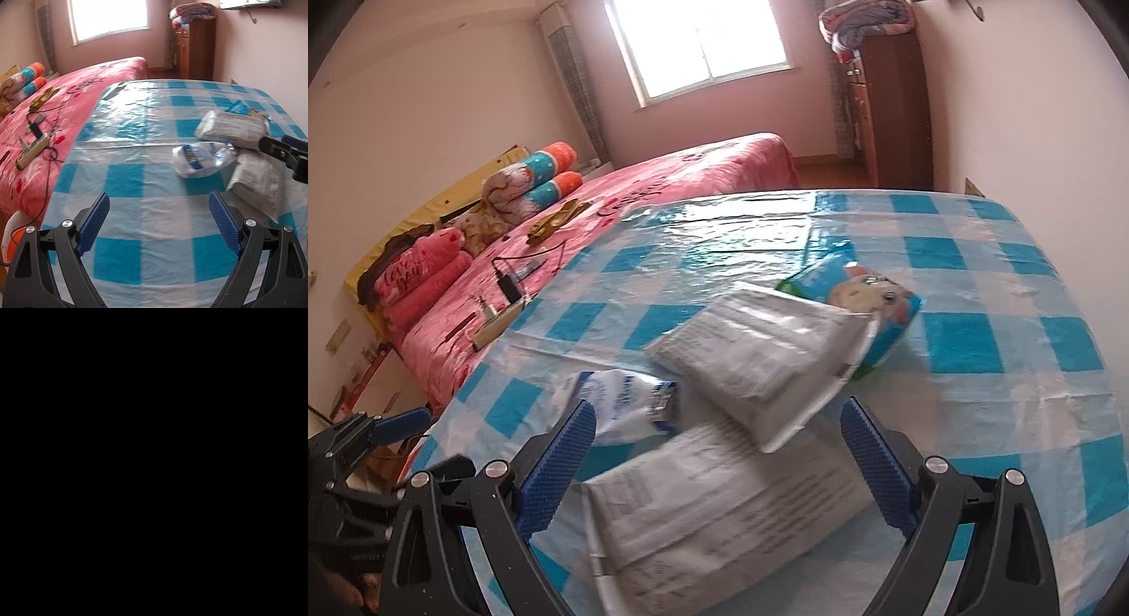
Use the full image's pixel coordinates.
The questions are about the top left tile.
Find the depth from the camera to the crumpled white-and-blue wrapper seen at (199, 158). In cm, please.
18.8
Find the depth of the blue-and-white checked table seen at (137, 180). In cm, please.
19.8
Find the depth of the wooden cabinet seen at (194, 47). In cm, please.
120.1
